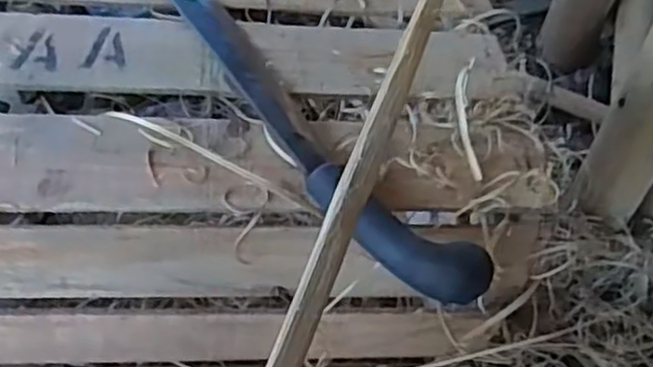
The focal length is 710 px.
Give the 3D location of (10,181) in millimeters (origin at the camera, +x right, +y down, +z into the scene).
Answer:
(-232, -1, 503)

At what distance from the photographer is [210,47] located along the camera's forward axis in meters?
0.614

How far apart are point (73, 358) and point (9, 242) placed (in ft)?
0.600

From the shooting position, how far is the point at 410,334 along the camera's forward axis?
2.129ft

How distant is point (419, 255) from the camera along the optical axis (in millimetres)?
468

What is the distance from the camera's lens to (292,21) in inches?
26.71

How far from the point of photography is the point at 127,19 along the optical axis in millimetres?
626

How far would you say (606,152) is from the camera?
865 millimetres

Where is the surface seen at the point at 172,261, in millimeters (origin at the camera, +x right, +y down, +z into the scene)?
(-122, 62, 544)

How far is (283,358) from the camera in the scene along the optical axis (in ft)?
0.837

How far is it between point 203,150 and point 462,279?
21.9 cm

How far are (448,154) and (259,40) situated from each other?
19.8 cm

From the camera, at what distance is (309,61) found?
0.623m

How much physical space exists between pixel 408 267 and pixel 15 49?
0.379 m

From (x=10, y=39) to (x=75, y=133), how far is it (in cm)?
12.7

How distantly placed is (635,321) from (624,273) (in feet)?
0.199

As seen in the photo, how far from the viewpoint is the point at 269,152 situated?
54.9cm

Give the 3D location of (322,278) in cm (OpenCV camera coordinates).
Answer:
(-0.2, 3.8, 27.6)
